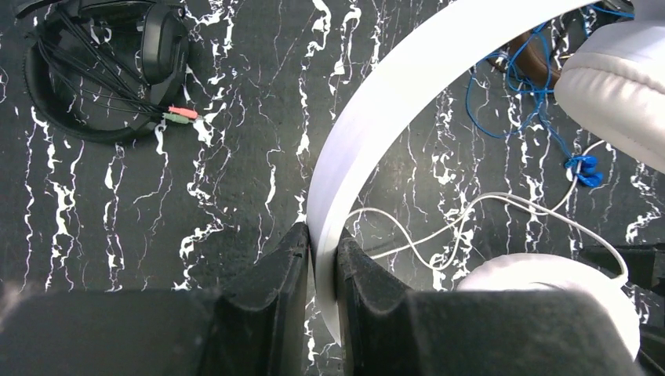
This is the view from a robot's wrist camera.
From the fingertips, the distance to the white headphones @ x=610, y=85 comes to 12 centimeters.
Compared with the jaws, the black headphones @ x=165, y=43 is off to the left.
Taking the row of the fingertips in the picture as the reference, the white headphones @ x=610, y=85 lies above it.
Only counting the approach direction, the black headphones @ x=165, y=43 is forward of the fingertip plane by 27 centimeters.
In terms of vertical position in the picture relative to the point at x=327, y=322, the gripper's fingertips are further up.
